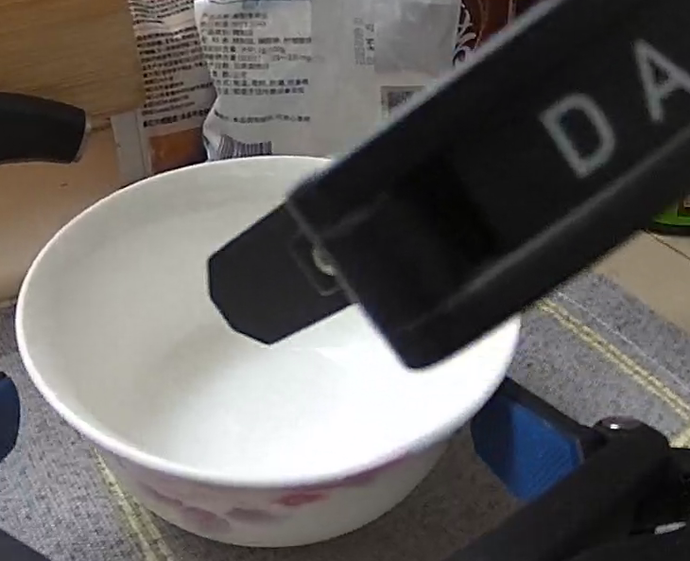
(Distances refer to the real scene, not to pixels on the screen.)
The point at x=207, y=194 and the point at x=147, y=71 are 0.11 metres apart.
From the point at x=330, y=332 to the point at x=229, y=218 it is 0.04 metres.
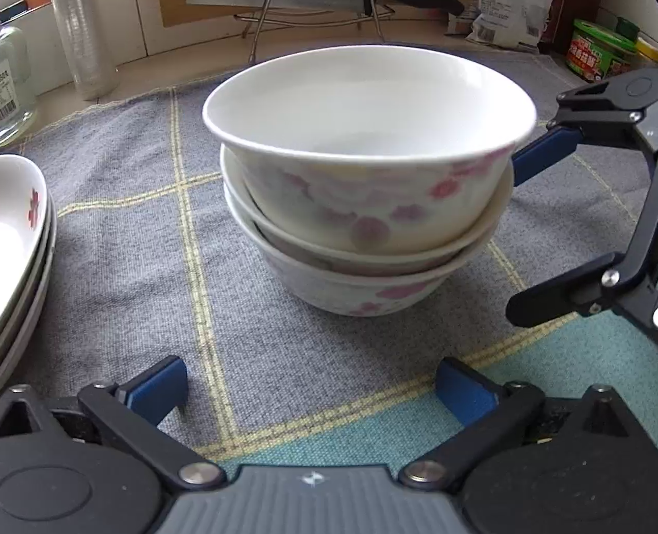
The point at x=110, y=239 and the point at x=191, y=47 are 0.31 metres apart.
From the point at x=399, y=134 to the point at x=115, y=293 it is 0.15 metres.
